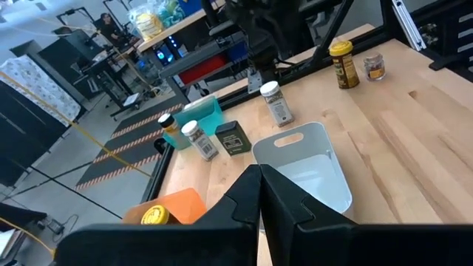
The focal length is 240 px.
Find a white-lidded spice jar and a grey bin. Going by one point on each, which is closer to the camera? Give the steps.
White-lidded spice jar: at (270, 89), depth ≈ 54.7 cm
Grey bin: at (304, 159), depth ≈ 48.4 cm
Compare the depths: 48.4 < 54.7
Closer: grey bin
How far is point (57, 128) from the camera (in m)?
4.837
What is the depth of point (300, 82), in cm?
72.2
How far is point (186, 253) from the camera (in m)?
0.036
